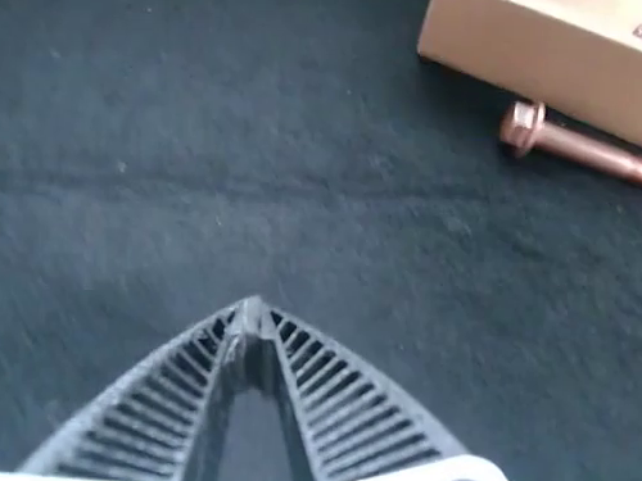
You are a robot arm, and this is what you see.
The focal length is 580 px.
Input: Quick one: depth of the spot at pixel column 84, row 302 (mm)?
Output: Around 173 mm
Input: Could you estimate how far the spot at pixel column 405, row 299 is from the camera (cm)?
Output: Around 18.6 cm
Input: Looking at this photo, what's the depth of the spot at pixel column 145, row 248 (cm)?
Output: Around 18.2 cm
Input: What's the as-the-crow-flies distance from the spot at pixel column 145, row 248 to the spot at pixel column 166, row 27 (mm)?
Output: Around 94 mm
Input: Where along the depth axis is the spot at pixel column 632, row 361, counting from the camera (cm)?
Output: Around 18.9 cm
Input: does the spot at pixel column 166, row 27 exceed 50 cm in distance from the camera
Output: No
